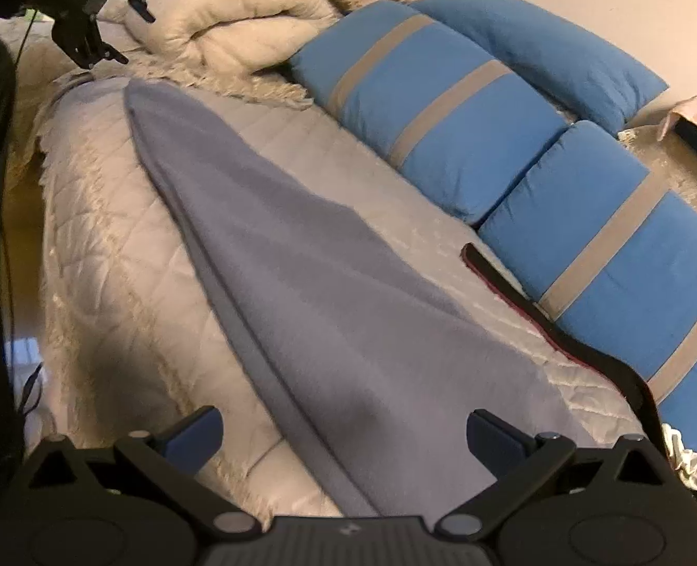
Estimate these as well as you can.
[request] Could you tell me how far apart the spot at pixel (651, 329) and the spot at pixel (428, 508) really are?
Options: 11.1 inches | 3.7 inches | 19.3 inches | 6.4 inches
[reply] 19.3 inches
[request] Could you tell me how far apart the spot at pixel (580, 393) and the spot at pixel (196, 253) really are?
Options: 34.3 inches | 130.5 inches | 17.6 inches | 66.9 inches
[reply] 17.6 inches
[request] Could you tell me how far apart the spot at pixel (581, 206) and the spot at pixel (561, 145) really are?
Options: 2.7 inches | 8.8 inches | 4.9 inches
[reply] 4.9 inches
